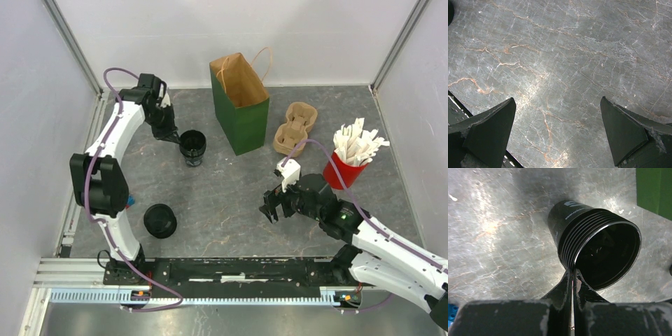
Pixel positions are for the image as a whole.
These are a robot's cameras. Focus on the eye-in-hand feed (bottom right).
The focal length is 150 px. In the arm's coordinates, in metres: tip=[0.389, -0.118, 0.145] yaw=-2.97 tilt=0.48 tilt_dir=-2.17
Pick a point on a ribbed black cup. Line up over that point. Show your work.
Ribbed black cup: pixel (592, 248)
Spot straight below the gripper: (545, 225)
Error right in the picture: about 0.048 m
Error up in the picture: about -0.011 m
Picture right, in the arm's axes = (cos(yaw), sin(yaw)) = (cos(-2.97), sin(-2.97)) = (-0.985, -0.171)
Picture up, in the arm's axes = (-sin(yaw), cos(yaw)) = (0.171, -0.985)
Move = error right * picture right + error up * picture up = 0.048 * (-0.985, -0.171) + (-0.011) * (0.171, -0.985) = (-0.049, 0.003) m
New position = tip + move = (0.389, -0.118) + (-0.049, 0.003) = (0.340, -0.115) m
Length of the move = sqrt((-0.049)^2 + 0.003^2) = 0.049 m
Lined up already (within 0.02 m)? 0.049 >= 0.02, so no
